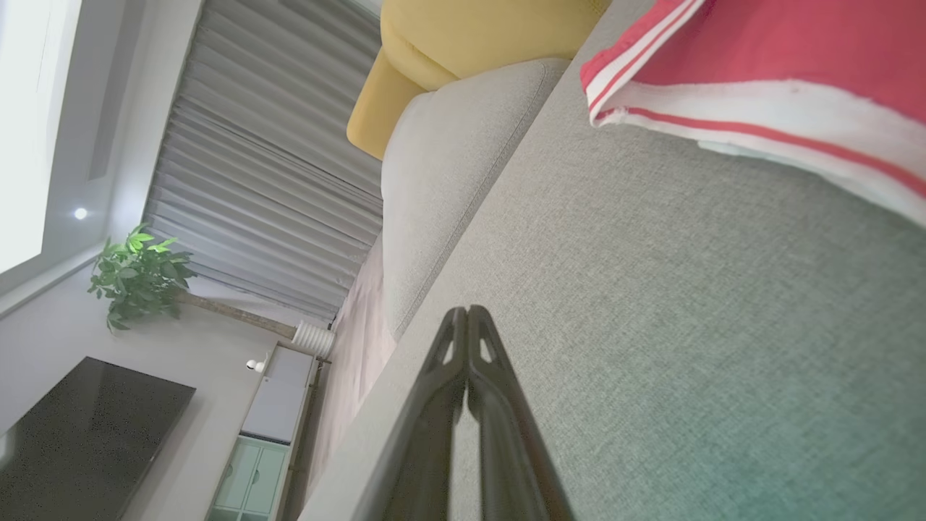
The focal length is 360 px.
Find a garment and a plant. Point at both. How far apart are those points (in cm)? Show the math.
Garment: pixel (767, 64), depth ~ 11.3 cm
Plant: pixel (137, 278), depth ~ 262.8 cm
Gap across the image ~ 257.1 cm
Depth gap = 262.8 - 11.3 = 251.5 cm
Distance = sqrt(gap across the image**2 + depth gap**2) = sqrt(257.1**2 + 251.5**2) = 359.7 cm
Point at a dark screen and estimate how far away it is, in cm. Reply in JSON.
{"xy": [80, 435], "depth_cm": 187.3}
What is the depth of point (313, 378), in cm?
283.9
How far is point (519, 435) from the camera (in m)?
0.064
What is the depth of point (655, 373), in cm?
13.8
